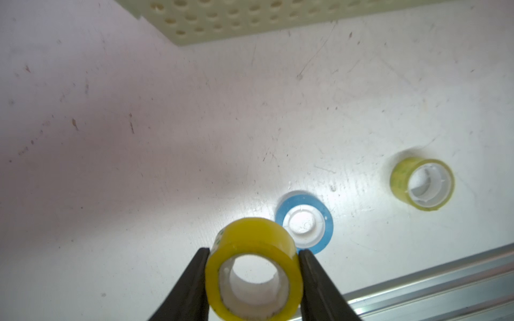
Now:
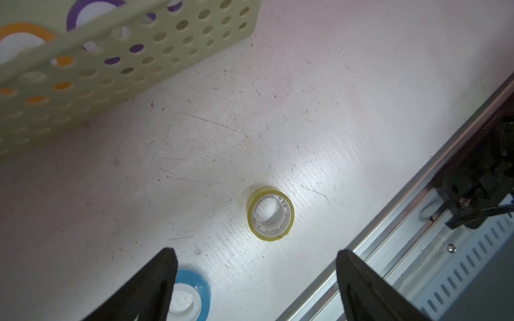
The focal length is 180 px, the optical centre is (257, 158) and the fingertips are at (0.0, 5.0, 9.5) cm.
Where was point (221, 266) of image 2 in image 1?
[347, 212]
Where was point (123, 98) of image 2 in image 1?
[329, 18]
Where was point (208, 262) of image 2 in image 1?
[338, 202]
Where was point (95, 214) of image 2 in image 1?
[265, 115]
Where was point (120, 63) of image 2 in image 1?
out of view
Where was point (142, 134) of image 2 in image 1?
[330, 59]
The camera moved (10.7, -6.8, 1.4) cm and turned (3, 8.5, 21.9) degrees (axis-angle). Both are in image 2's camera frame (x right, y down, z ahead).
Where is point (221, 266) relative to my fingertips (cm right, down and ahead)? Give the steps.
In image 1: (347, 212)
Lens distortion: small
Without the rotation = (347, 212) rotated by (-3, -8.5, -21.9) degrees = (331, 187)
Shift in x = 331 − 221 = 110 px
Pixels from centre = 331 − 257 = 74 px
Depth = (focal length × move right − pixels from centre × move ahead) ÷ shift = (180 × 10.7 − 74 × 1.4) ÷ 110 = (1926 − 103.6) ÷ 110 = 1822.4 ÷ 110 = 16.6 cm
Right of the camera ≈ -3.3 cm
Down from the camera ≈ 9.4 cm
From the fingertips = (right, down, depth) − fingertips = (-3.3, 9.4, 16.6) − (0.0, 5.0, 9.5) = (-3.3, 4.4, 7.1) cm
If I closed now, would that point be between the fingertips? no
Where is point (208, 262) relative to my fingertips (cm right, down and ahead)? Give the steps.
In image 1: (338, 202)
Lens distortion: small
Without the rotation = (338, 202) rotated by (-3, -8.5, -21.9) degrees = (320, 182)
Shift in x = 320 − 208 = 112 px
Pixels from centre = 320 − 257 = 63 px
Depth = (focal length × move right − pixels from centre × move ahead) ÷ shift = (180 × 10.7 − 63 × 1.4) ÷ 112 = (1926 − 88.2) ÷ 112 = 1837.8 ÷ 112 = 16.4 cm
Right of the camera ≈ -4.5 cm
Down from the camera ≈ 8.9 cm
From the fingertips = (right, down, depth) − fingertips = (-4.5, 8.9, 16.4) − (0.0, 5.0, 9.5) = (-4.5, 3.9, 6.9) cm
If I closed now, would that point be between the fingertips? no
